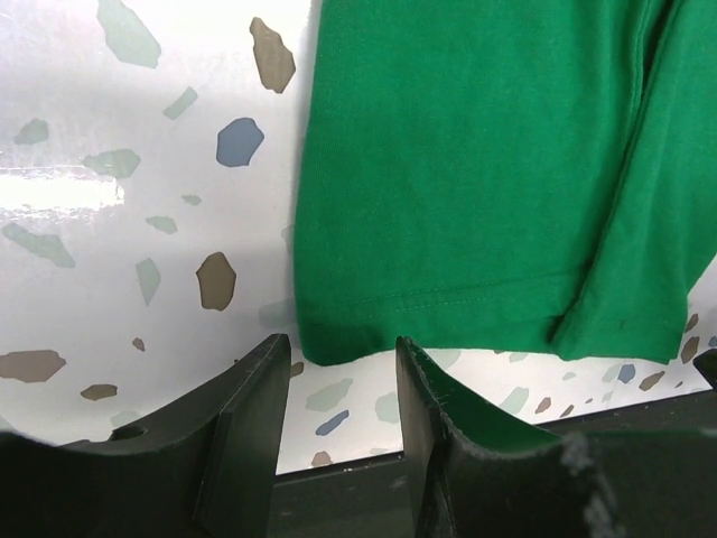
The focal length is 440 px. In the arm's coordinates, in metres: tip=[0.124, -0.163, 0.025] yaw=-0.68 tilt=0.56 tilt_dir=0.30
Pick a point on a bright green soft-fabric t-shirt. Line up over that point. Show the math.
Bright green soft-fabric t-shirt: at (478, 167)
Where the gripper would land: (330, 325)
Gap right in the image: about 0.057 m
Gap up in the image: about 0.055 m
Image right, in the arm's axes = (cos(yaw), sin(yaw)) = (cos(-0.68), sin(-0.68)) = (0.778, -0.629)
Image up, in the arm's axes = (-sin(yaw), cos(yaw)) = (0.629, 0.778)
Move = gap right * image right + gap up * image up = 0.057 * (0.778, -0.629) + 0.055 * (0.629, 0.778) = (0.079, 0.007) m
Target = tip + move = (0.124, -0.163) + (0.079, 0.007) = (0.203, -0.156) m
Length of the move = sqrt(0.079^2 + 0.007^2) = 0.079 m
Already lined up (within 0.02 m)? 0.079 >= 0.02, so no
